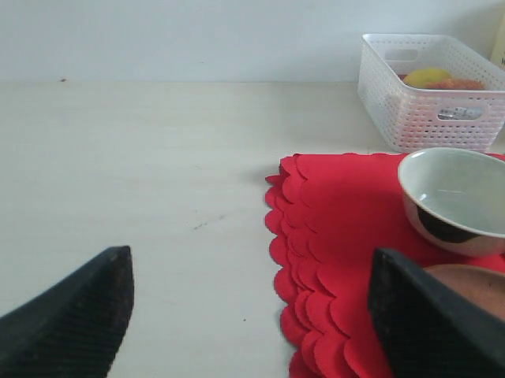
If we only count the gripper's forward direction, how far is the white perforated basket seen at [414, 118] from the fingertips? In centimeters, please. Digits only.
33.0
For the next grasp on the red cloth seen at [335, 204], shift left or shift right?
right
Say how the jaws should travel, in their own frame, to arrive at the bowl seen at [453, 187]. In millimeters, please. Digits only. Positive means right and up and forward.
(189, -72, 241)
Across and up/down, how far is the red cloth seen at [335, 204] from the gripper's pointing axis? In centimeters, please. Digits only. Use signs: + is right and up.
(8.0, -9.0)
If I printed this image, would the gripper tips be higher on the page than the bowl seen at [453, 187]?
No.
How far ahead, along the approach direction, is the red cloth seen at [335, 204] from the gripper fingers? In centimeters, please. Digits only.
24.0
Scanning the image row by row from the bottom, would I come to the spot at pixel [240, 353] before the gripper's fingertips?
Yes.
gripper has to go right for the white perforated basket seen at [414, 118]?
Yes.
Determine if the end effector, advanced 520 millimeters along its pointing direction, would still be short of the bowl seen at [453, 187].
No.
